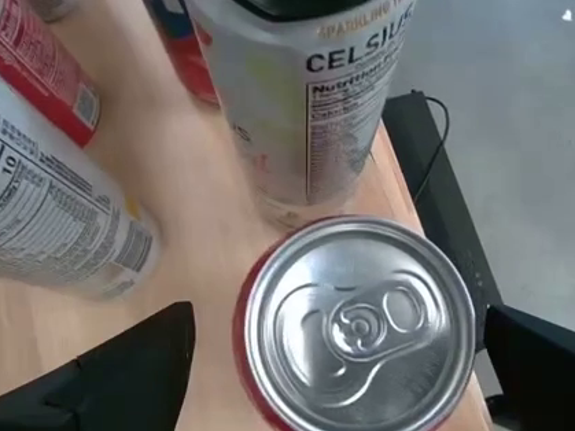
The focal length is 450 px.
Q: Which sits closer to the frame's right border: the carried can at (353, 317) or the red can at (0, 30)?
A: the carried can
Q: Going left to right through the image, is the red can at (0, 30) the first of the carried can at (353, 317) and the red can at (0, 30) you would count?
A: yes
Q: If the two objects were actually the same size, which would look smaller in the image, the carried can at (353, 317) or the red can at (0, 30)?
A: the red can
